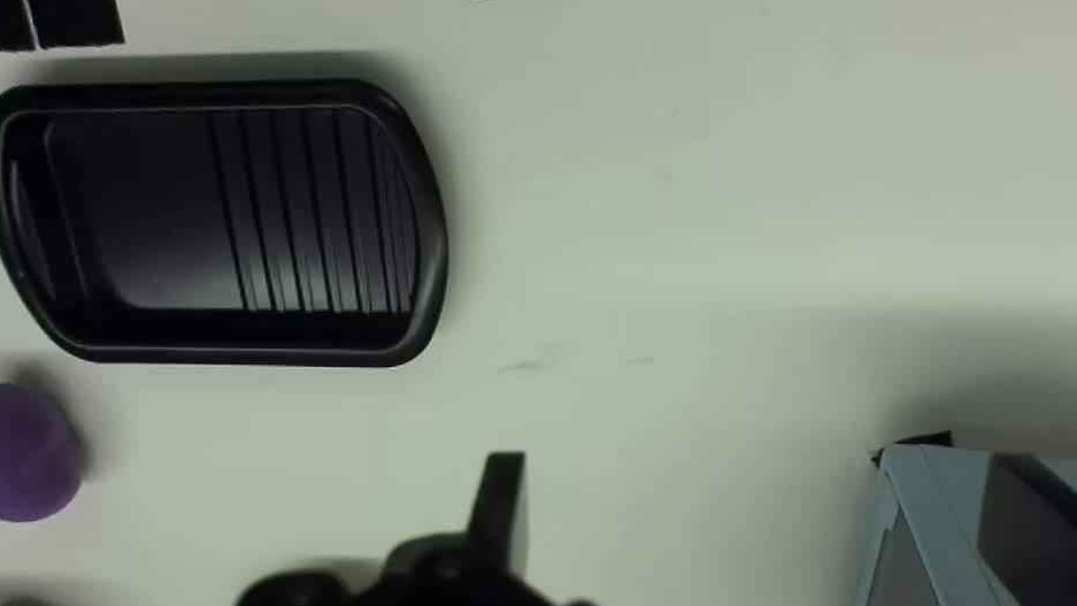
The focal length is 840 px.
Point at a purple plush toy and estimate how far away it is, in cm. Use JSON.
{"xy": [15, 457], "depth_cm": 50.4}
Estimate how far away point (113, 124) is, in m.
0.45
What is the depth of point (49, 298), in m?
0.49
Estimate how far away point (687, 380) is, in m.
0.48
